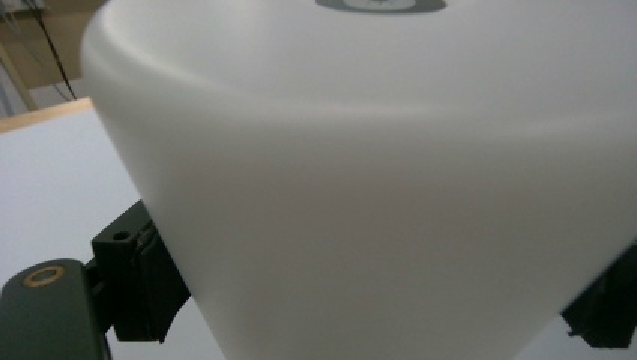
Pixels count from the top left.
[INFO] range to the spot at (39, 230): 8.6 in
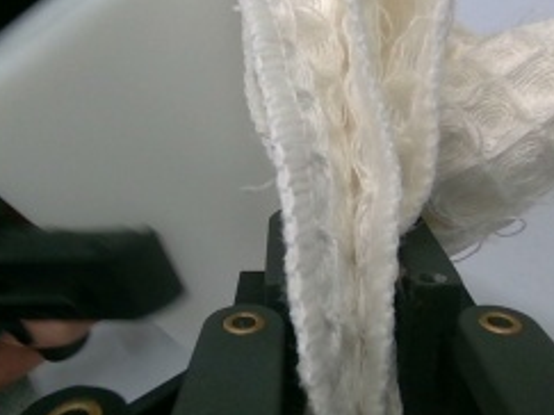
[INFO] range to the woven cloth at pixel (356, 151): 3.2 in
